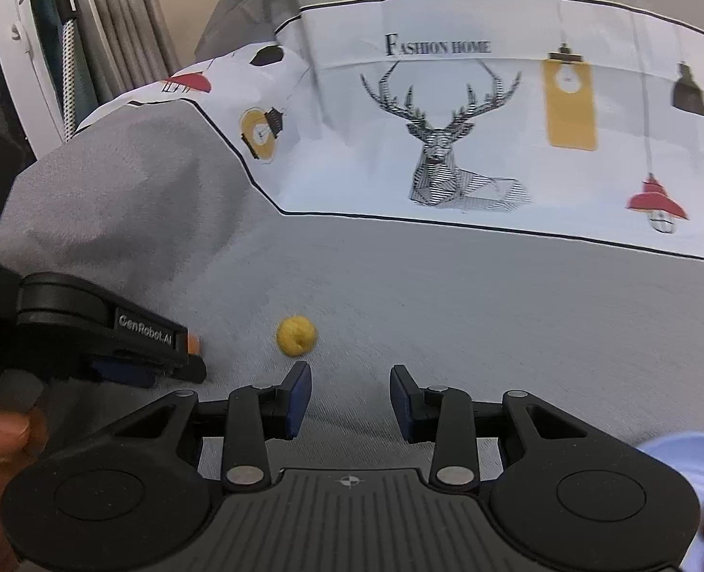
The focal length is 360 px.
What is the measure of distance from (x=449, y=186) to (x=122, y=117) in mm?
341

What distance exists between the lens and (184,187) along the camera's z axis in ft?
0.96

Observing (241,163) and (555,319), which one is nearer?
(555,319)

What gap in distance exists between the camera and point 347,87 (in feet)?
1.34

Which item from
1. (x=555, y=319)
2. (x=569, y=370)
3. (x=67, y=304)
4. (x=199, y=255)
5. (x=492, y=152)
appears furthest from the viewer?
(x=492, y=152)

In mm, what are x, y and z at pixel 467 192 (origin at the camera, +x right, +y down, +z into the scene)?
(119, -97, 347)

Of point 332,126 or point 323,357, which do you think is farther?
point 332,126

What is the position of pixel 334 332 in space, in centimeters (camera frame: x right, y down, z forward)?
(-1.2, 3.3, 25.3)

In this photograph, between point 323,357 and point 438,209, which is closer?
point 323,357

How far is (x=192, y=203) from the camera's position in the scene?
304 mm

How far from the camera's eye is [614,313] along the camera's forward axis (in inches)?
8.39

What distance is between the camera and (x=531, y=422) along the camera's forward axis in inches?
2.83

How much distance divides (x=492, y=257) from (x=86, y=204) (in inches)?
12.95

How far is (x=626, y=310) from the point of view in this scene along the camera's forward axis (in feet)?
0.69

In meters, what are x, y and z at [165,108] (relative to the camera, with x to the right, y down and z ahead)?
(-0.178, -0.171, 0.279)

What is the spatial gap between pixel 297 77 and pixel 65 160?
12.49 inches

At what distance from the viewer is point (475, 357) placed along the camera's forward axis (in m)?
0.22

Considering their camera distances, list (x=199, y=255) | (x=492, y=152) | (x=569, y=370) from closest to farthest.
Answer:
(x=569, y=370) < (x=199, y=255) < (x=492, y=152)

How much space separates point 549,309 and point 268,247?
0.26 meters

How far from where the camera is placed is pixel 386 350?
23.5 cm

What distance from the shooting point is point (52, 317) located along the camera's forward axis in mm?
108

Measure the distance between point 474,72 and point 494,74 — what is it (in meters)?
0.02

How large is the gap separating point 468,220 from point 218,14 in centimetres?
57.1
